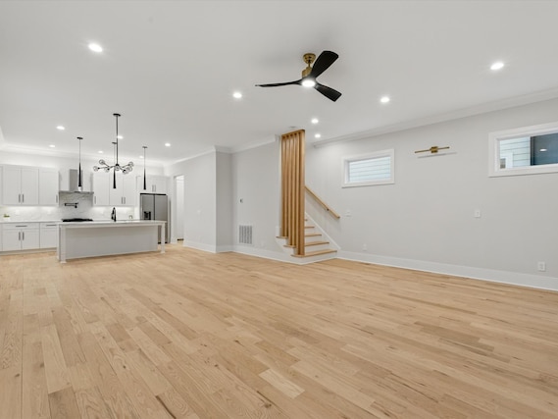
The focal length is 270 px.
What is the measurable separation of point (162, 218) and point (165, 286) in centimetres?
614

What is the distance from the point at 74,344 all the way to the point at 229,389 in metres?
1.55

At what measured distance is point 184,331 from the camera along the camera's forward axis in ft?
8.60

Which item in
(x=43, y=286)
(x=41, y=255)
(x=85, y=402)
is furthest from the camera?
(x=41, y=255)

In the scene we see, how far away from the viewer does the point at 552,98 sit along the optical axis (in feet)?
13.3

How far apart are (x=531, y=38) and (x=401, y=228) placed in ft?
11.8

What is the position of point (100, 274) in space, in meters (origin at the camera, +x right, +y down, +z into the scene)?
(-3.22, 1.17, 4.95)

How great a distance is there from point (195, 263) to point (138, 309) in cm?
283

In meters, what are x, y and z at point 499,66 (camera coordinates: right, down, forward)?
(2.72, -1.76, 3.30)

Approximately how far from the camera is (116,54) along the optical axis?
121 inches

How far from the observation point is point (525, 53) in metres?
3.03

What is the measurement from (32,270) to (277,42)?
6064 mm

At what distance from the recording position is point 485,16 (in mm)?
2442

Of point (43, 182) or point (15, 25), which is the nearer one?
point (15, 25)

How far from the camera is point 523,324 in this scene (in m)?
2.78

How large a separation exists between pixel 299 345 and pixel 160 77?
11.9 feet

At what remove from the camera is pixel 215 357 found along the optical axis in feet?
7.03

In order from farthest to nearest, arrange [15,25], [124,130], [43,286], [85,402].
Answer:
1. [124,130]
2. [43,286]
3. [15,25]
4. [85,402]

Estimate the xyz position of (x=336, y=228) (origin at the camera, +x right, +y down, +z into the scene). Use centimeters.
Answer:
(147, 47, 682)

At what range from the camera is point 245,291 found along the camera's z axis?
153 inches

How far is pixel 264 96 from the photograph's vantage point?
4227mm

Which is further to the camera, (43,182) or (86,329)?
(43,182)
